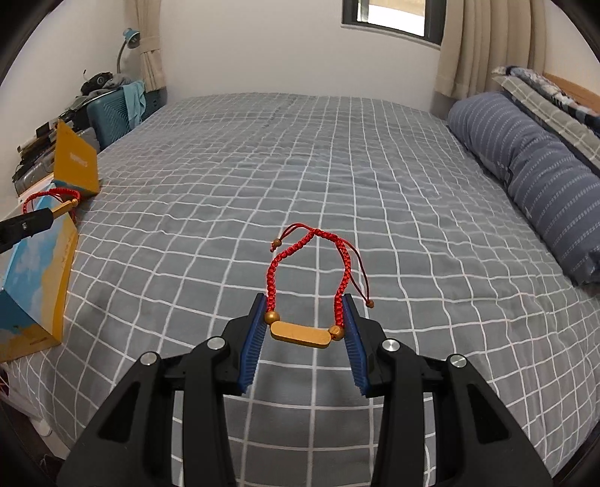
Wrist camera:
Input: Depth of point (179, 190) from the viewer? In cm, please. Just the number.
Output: 38.2
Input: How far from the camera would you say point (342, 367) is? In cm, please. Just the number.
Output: 17.7
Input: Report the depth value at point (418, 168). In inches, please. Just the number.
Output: 20.7
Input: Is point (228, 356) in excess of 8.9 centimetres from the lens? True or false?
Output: False.
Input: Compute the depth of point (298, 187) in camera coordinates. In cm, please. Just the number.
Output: 40.2
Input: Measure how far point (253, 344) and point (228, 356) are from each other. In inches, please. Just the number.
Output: 0.5
